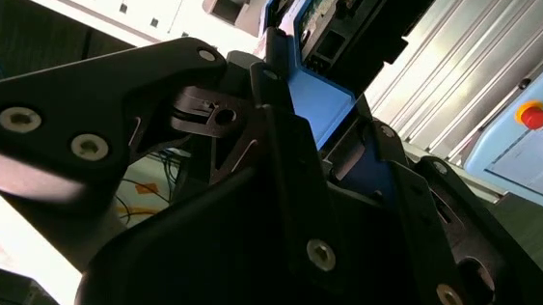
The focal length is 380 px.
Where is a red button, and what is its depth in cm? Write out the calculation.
Location: (535, 118)
Edge pixels: (526, 126), (542, 109)
Size in pixels = sqrt((542 - 526)^2 + (126 - 109)^2) = 23 px
Physical size ≈ 2.8 cm
Distance from the camera = focal length * physical size / size in pixels = 380 * 2.8 / 23 = 46.3 cm
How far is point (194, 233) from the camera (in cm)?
6.7
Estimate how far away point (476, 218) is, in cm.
10.4
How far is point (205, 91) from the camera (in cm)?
10.7
